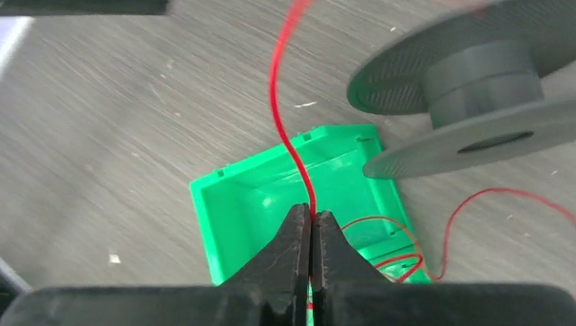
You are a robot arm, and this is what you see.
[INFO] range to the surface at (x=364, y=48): 44.2 cm
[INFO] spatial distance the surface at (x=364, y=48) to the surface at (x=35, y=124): 44.2 cm
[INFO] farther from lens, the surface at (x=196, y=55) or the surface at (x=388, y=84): The surface at (x=196, y=55)
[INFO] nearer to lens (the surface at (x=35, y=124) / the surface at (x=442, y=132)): The surface at (x=442, y=132)
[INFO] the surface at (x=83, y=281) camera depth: 50.8 cm
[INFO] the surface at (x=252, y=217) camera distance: 44.9 cm
